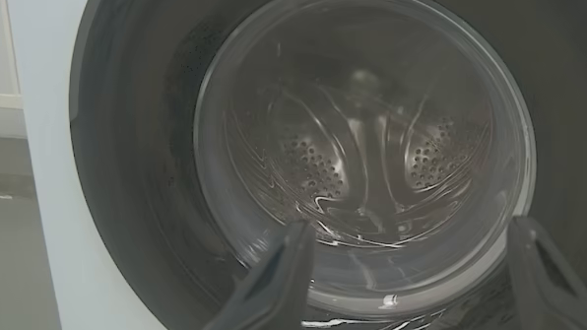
the point at [13, 322] camera depth: 33.9 inches
camera range to the point at [353, 313]: 20.3 inches
depth of the point at [123, 290]: 21.7 inches
nearer of the point at [221, 5] and the point at [285, 87]: the point at [221, 5]
distance the point at [123, 290] to the point at [285, 87]: 10.8 inches
